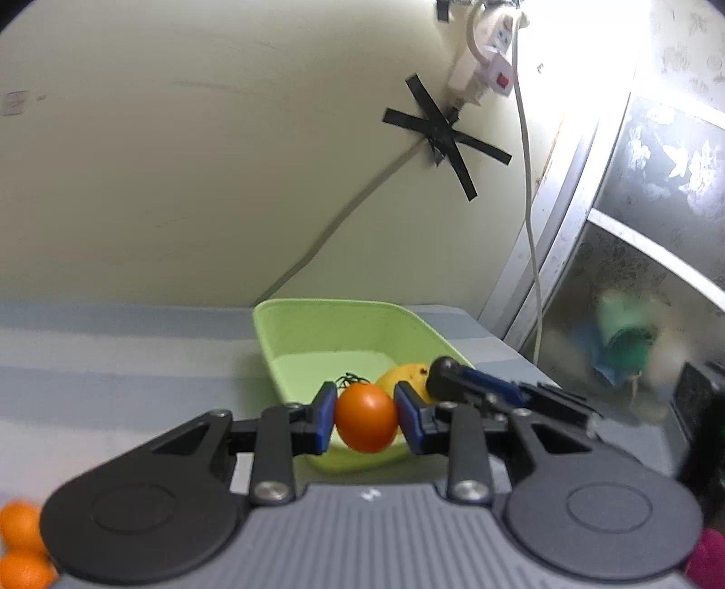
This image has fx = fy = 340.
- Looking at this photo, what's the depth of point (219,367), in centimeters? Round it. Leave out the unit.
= 27
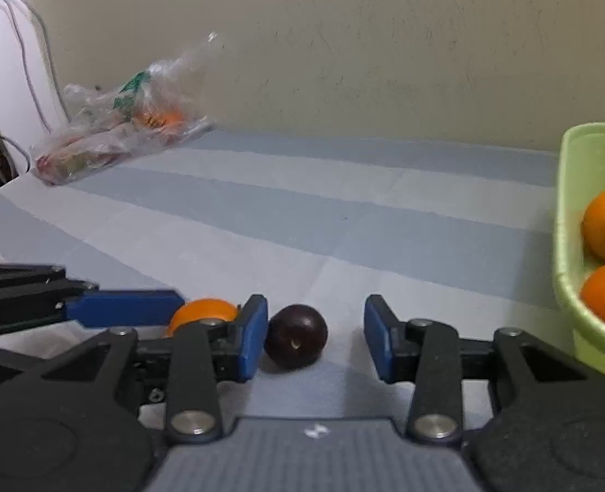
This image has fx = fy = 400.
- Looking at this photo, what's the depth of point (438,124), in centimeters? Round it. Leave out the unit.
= 35
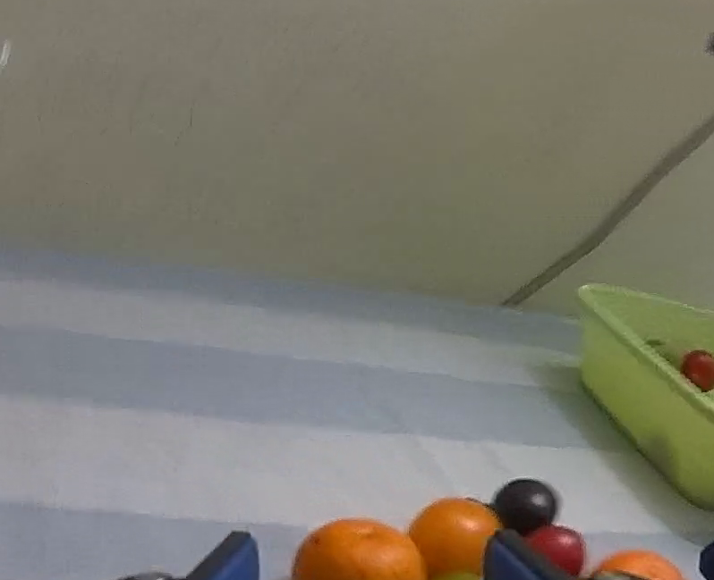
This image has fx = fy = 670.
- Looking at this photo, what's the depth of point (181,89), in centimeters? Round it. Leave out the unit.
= 38
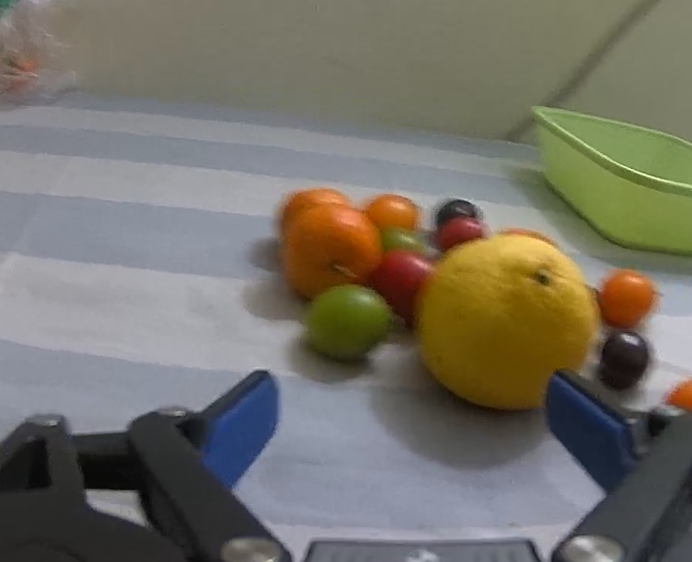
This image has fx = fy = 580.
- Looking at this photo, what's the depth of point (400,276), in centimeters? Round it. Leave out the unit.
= 23
